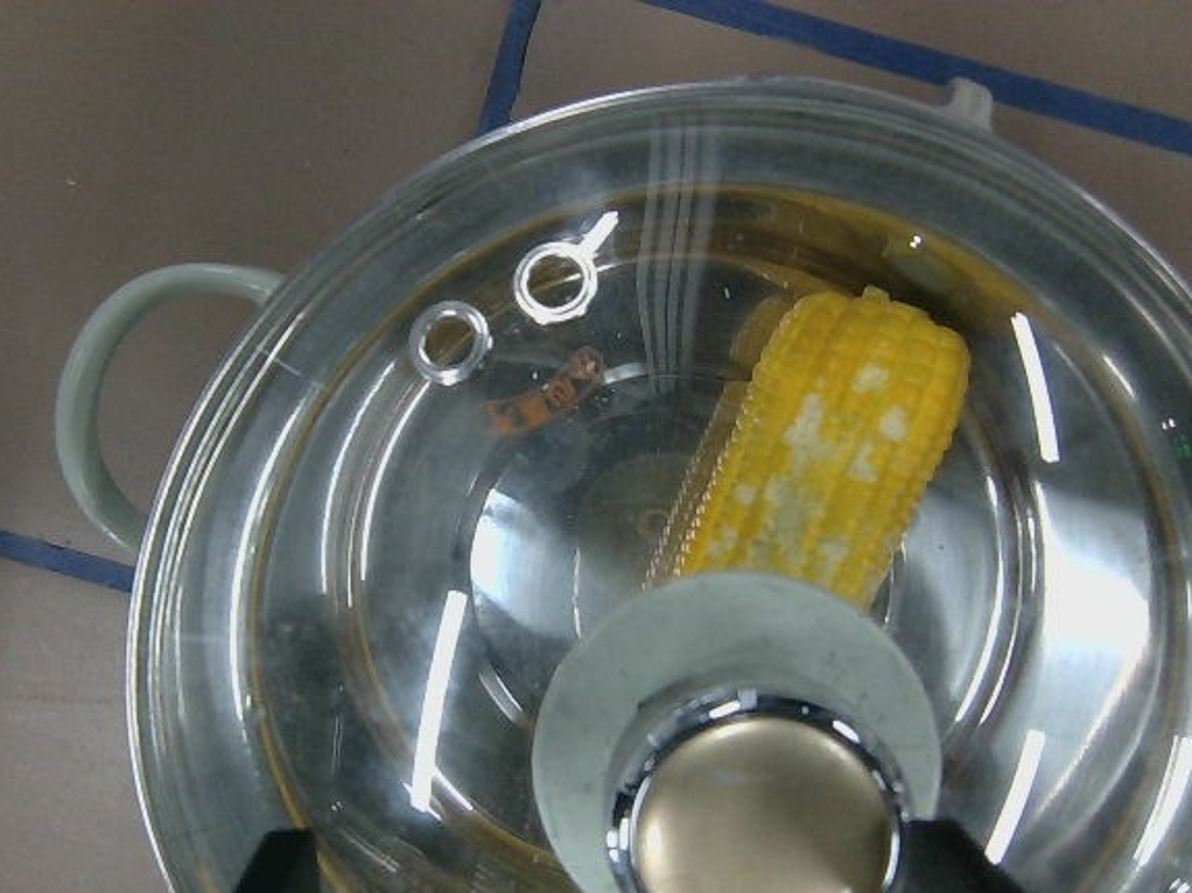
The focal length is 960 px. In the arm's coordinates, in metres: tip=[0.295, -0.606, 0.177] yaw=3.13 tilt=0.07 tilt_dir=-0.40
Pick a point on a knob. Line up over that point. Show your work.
Knob: at (755, 840)
Where the gripper would land: (603, 844)
Error right in the image ~ 0.022 m
Error up in the image ~ 0.009 m
Image right, in the arm's axes = (cos(yaw), sin(yaw)) = (cos(3.13), sin(3.13)) = (-1.000, 0.012)
Image up, in the arm's axes = (-sin(yaw), cos(yaw)) = (-0.012, -1.000)
Move = error right * image right + error up * image up = 0.022 * (-1.000, 0.012) + 0.009 * (-0.012, -1.000) = (-0.022, -0.009) m
Goal = tip + move = (0.295, -0.606) + (-0.022, -0.009) = (0.273, -0.615) m
Distance to move = sqrt((-0.022)**2 + (-0.009)**2) = 0.024 m
Lined up already (within 0.02 m)? 0.024 >= 0.02, so no
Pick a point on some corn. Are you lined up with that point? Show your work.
Corn: at (832, 444)
Where the gripper would land: (603, 844)
Error right in the image ~ 0.055 m
Error up in the image ~ 0.063 m
Image right, in the arm's axes = (cos(yaw), sin(yaw)) = (cos(3.13), sin(3.13)) = (-1.000, 0.012)
Image up, in the arm's axes = (-sin(yaw), cos(yaw)) = (-0.012, -1.000)
Move = error right * image right + error up * image up = 0.055 * (-1.000, 0.012) + 0.063 * (-0.012, -1.000) = (-0.056, -0.062) m
Goal = tip + move = (0.295, -0.606) + (-0.056, -0.062) = (0.239, -0.668) m
Distance to move = sqrt((-0.056)**2 + (-0.062)**2) = 0.084 m
Lined up (within 0.02 m)? 0.084 >= 0.02, so no
